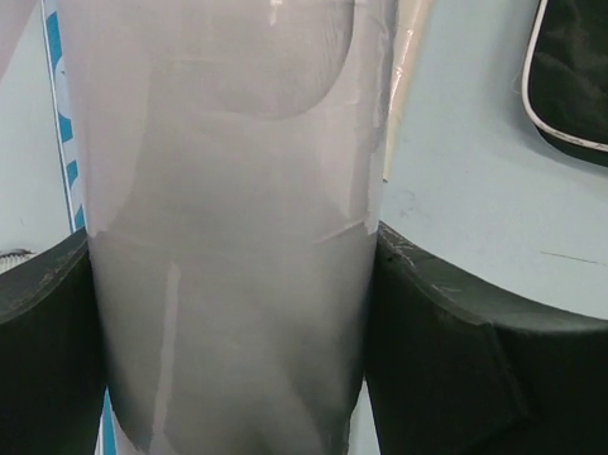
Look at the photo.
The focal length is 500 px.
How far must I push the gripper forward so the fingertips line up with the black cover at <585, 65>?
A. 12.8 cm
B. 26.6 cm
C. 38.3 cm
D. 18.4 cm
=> A.
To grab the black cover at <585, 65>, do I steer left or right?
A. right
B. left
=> A.
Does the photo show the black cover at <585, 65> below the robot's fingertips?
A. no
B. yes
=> A.
